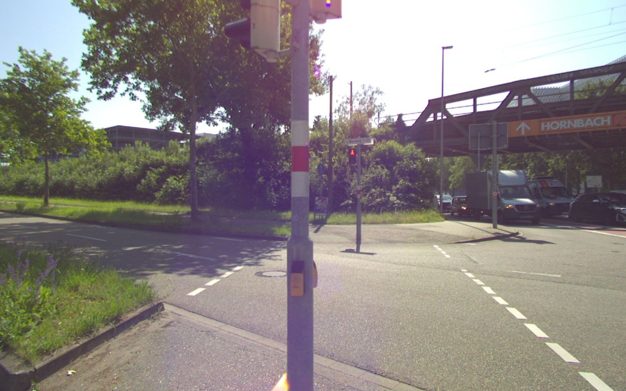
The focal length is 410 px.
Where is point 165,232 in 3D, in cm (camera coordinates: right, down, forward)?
(-597, 144, 1655)

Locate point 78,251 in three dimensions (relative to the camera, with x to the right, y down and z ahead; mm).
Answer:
(-6356, 1481, 11031)

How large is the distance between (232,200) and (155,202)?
1175 cm

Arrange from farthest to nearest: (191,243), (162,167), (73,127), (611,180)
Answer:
(611,180) → (162,167) → (73,127) → (191,243)

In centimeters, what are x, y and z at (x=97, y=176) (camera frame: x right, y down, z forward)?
(-2868, -243, 5385)

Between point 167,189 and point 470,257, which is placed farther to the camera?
point 167,189

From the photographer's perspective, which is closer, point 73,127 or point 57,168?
point 73,127

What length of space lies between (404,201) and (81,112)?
24583 millimetres

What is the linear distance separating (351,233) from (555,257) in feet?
25.4

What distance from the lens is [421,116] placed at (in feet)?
106

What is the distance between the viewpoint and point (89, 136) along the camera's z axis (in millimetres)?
31488

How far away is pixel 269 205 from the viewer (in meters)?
29.4

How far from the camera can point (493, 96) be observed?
28777mm

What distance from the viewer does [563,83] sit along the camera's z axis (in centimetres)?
2624

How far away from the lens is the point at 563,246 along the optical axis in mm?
14365

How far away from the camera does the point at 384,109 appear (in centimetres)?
7341

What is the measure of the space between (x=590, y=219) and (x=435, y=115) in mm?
12557

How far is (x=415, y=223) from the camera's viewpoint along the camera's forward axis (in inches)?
802

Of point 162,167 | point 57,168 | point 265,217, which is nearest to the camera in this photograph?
point 265,217

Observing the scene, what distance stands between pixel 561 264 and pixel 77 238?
51.7 ft

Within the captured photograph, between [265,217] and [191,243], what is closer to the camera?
[191,243]

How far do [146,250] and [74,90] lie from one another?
2405 cm

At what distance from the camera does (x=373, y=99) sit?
67.4m
